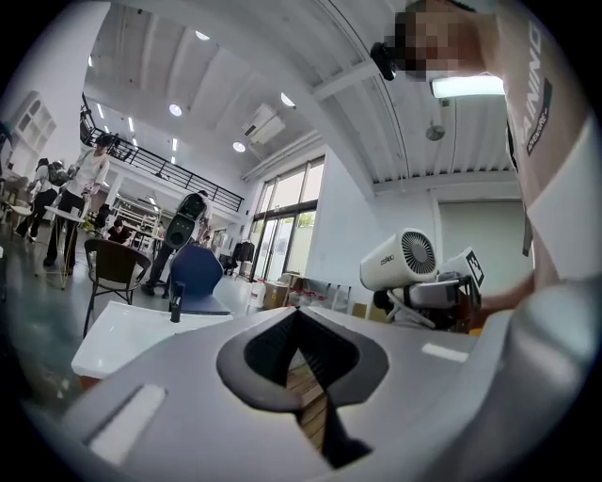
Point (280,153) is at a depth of 451.7 centimeters.
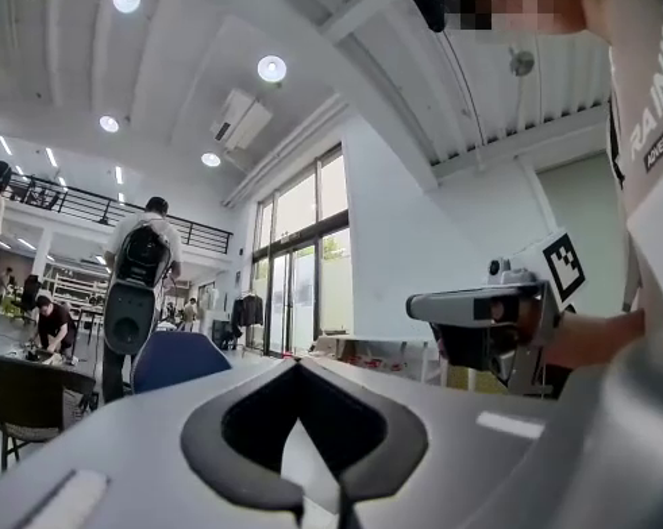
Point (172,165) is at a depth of 429.2 centimeters.
